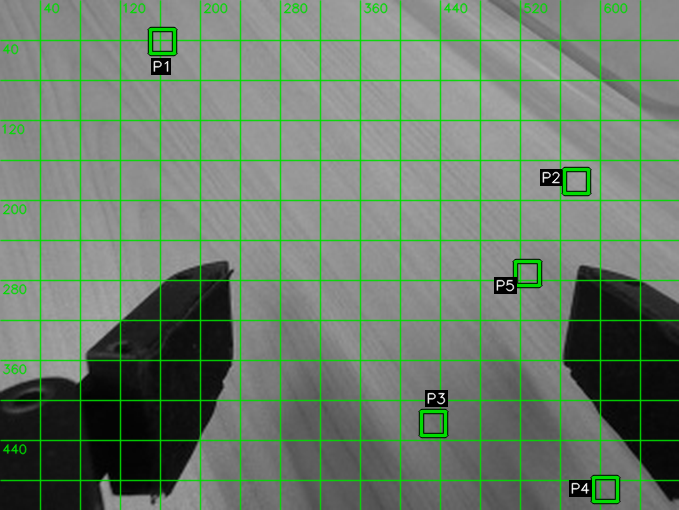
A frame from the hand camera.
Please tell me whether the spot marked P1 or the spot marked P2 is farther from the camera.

spot marked P1

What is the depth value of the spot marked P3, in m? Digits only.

0.113

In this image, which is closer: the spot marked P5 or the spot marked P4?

spot marked P4

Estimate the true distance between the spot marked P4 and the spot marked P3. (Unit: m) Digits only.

0.041

